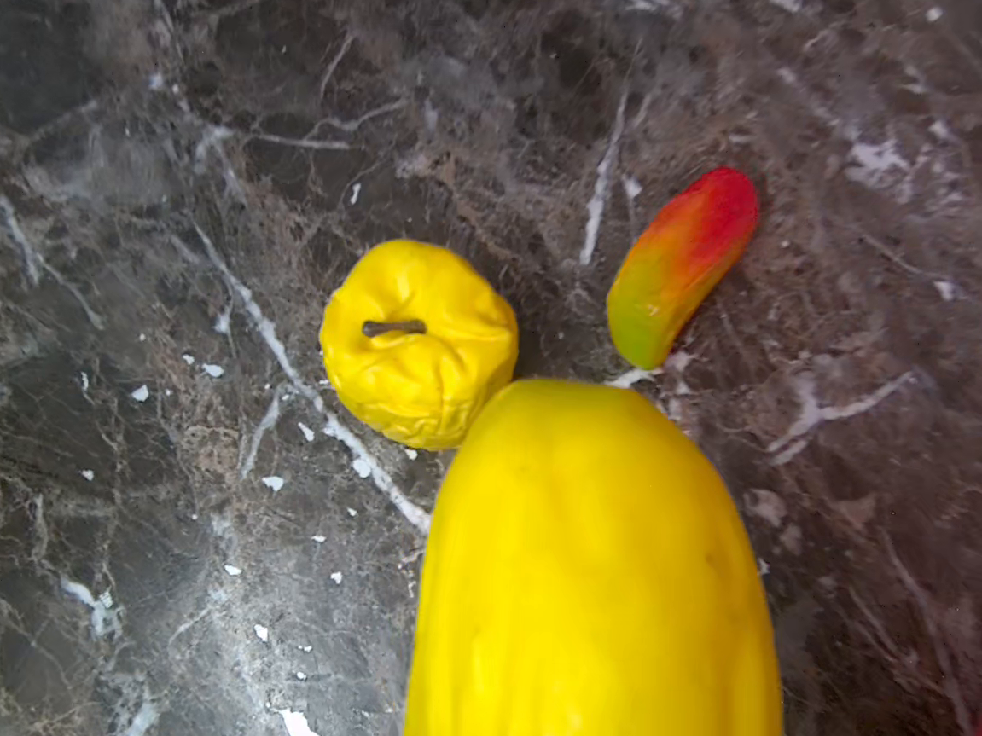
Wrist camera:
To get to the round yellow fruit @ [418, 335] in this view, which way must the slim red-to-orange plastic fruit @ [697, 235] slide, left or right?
Left
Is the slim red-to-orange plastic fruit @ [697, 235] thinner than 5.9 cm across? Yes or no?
Yes
